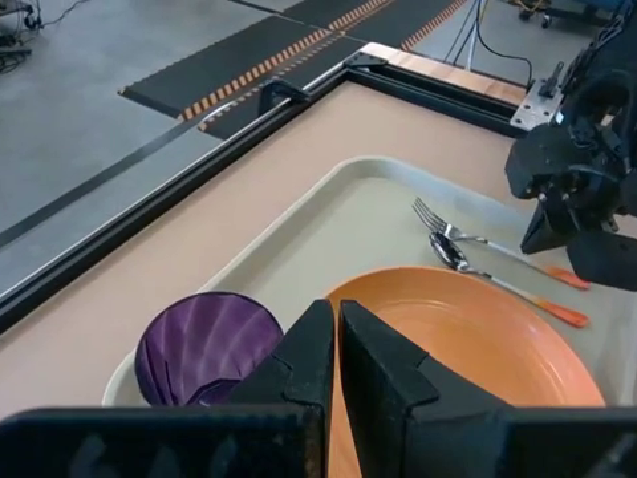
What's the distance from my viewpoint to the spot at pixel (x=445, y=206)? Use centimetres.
I'd estimate 59.8 cm.

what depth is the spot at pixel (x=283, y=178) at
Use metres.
Looks like 0.609 m.

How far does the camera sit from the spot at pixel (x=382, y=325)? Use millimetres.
That's 89 mm.

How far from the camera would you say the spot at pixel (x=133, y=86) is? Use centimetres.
That's 236.4 cm.

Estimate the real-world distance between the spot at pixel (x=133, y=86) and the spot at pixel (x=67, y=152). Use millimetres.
About 646 mm, straight-line.

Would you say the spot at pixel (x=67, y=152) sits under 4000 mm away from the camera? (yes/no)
Yes

